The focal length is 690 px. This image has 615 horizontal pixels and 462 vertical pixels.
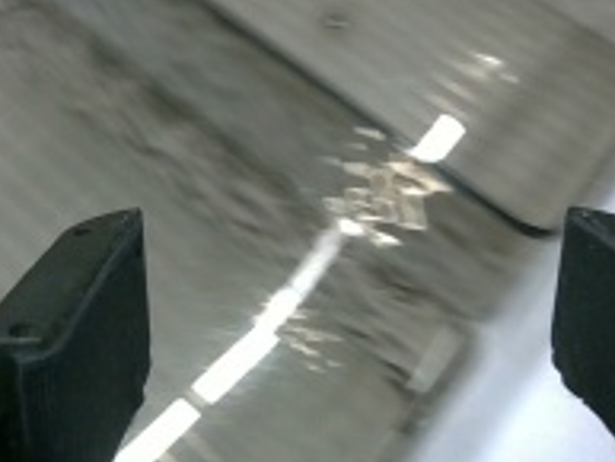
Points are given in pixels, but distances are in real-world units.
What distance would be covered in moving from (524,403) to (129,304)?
18.1cm

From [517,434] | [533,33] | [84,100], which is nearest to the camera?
[517,434]

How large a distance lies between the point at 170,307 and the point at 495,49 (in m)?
0.177

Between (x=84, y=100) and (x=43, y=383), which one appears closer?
(x=43, y=383)

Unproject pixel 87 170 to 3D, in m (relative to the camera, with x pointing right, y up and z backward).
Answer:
(-0.086, 0.024, -0.269)

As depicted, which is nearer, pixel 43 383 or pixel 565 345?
pixel 43 383

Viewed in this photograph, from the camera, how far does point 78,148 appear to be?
0.273m

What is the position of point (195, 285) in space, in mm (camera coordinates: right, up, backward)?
(-40, -19, -250)

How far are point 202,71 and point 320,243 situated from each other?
7.6 cm

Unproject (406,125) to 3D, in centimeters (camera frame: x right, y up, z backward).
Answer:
(4.0, 4.3, -28.1)

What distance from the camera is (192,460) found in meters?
0.223

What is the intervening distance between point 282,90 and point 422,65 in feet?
0.341

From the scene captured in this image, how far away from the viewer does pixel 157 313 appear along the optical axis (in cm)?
24.5

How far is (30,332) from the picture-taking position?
2.72 inches

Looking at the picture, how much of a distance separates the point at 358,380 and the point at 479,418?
0.042 meters

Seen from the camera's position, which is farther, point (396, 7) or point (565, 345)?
point (396, 7)

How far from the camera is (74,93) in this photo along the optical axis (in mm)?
254

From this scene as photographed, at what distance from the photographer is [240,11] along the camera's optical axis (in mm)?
309

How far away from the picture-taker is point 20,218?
26.0 cm

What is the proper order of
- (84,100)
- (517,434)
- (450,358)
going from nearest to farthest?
(450,358) → (517,434) → (84,100)

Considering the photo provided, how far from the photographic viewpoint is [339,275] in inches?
9.12

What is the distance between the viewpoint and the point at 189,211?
0.257 meters

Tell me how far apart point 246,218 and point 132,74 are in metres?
0.057
